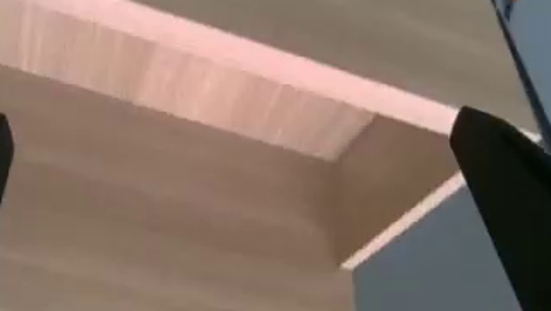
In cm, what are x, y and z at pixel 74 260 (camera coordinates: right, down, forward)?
(-19.3, 10.1, 51.4)

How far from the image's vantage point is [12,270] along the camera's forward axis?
18.85 inches

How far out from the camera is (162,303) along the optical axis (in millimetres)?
534

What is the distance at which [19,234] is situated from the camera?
19.71 inches

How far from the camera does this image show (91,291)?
1.657 feet

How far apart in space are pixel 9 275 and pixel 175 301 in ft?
0.528

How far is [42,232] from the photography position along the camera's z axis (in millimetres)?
513

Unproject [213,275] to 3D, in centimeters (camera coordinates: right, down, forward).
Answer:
(-6.6, 12.6, 58.2)

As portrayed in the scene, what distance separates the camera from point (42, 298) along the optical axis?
47.8 cm

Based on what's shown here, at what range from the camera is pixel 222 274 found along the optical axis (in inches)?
23.15

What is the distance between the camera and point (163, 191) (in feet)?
2.004

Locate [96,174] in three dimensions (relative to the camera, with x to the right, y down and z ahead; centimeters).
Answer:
(-19.2, 2.0, 58.1)

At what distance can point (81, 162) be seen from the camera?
57.9cm

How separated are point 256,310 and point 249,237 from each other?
0.274 feet
